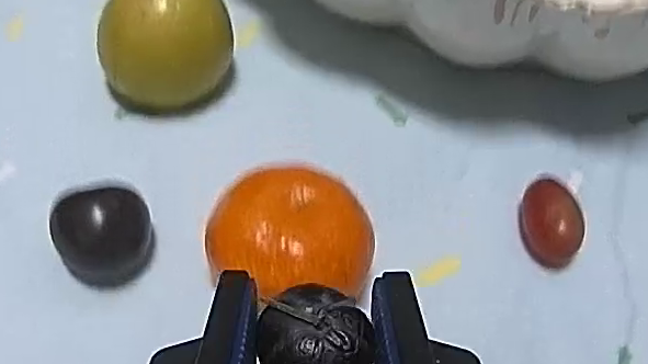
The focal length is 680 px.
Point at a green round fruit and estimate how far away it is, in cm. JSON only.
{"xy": [163, 36], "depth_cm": 21.4}
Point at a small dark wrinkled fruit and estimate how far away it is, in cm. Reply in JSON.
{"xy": [317, 341], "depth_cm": 11.0}
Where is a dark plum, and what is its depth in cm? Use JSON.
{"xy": [101, 234], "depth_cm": 17.5}
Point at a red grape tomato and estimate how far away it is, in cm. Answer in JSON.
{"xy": [553, 220], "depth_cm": 19.4}
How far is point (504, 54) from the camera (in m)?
0.22
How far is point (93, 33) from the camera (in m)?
0.26
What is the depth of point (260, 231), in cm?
16.3
